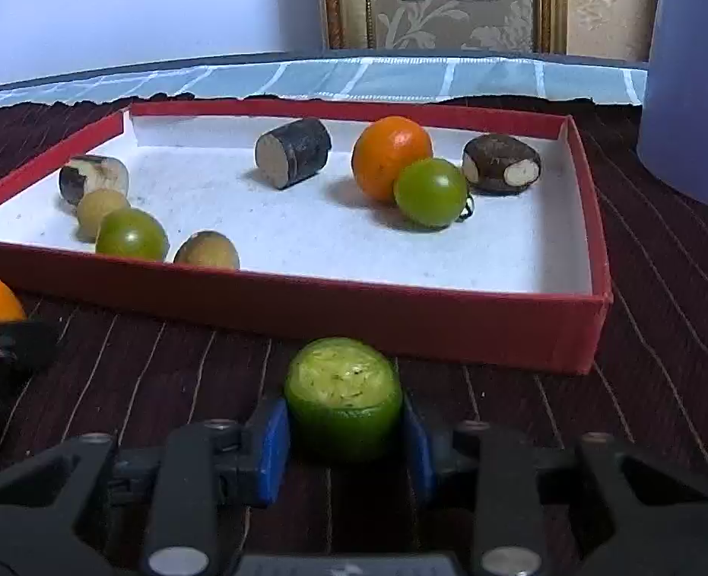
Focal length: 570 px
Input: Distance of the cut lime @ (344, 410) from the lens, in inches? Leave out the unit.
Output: 5.2
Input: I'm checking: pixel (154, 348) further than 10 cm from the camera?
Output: Yes
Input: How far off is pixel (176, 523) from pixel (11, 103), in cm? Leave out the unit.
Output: 77.6
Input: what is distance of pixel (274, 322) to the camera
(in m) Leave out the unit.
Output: 0.206
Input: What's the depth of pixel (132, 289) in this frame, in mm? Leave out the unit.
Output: 219
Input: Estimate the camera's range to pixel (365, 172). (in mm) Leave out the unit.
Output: 280
